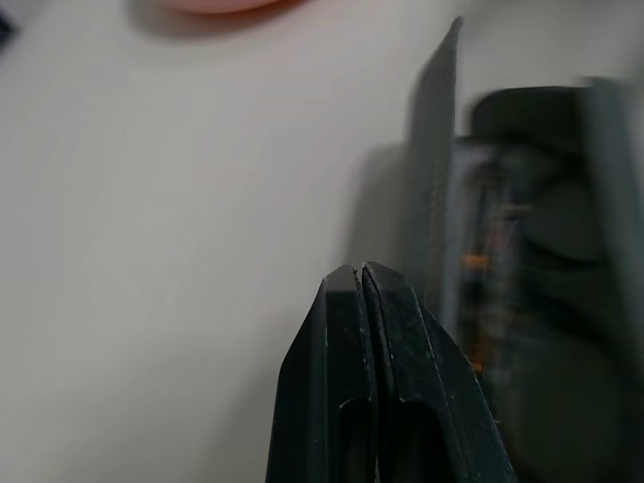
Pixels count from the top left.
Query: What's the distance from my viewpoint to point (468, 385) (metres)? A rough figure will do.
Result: 0.06 m
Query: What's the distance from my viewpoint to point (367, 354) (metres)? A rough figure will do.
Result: 0.06 m
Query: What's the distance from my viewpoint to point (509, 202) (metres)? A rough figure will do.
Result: 0.15 m
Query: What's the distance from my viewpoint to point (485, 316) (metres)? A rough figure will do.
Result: 0.13 m
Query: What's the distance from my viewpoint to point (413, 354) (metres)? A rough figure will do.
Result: 0.06 m
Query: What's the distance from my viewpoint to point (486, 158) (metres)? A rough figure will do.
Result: 0.15 m
